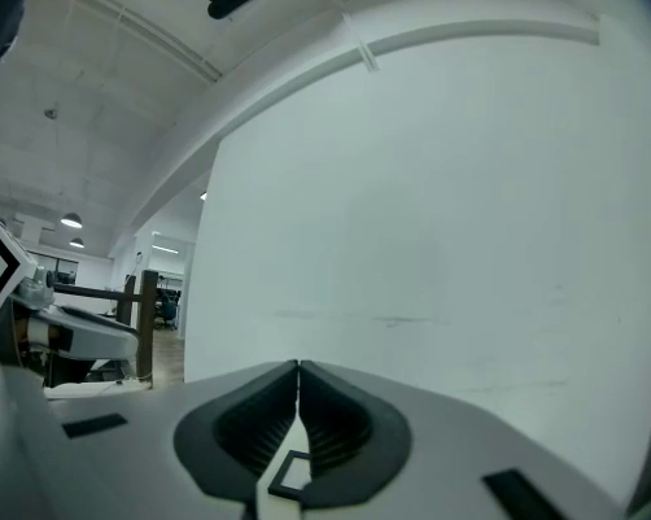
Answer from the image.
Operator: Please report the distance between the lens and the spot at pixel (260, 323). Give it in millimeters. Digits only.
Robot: 622
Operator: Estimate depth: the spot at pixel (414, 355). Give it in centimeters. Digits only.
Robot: 40.6
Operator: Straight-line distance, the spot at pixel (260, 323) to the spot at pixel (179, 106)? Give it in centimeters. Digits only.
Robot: 329.1
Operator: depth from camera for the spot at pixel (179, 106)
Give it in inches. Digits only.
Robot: 75.1
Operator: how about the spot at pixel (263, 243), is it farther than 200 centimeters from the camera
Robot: no
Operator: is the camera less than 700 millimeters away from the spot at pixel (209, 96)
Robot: no
